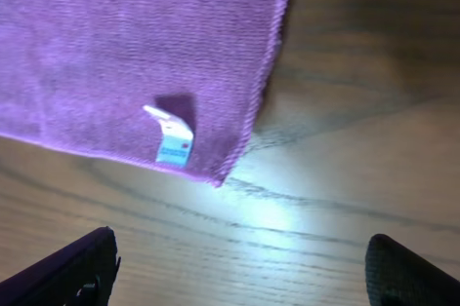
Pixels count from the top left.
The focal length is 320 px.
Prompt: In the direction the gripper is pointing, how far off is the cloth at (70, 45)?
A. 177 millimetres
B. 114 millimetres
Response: B

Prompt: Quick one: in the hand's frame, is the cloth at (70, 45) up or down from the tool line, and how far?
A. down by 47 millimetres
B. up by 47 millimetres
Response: B

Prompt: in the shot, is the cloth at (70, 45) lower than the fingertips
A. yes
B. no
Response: B

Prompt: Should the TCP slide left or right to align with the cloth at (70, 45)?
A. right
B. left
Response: B

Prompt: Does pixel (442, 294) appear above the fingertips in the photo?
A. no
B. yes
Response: A

